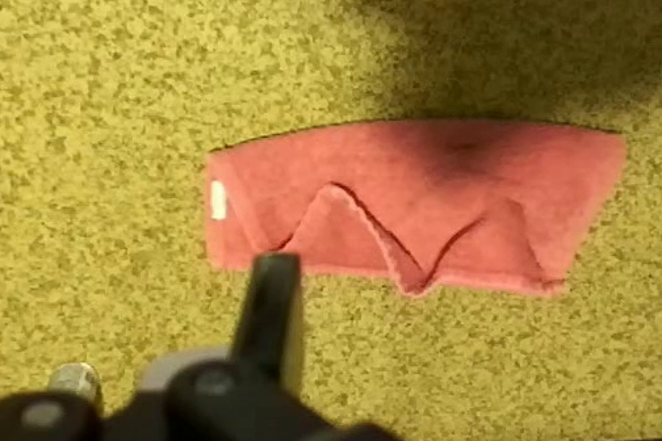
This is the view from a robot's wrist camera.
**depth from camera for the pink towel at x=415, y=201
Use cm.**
About 65.2 centimeters.

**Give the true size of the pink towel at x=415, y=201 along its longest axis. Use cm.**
About 26.0 centimeters.

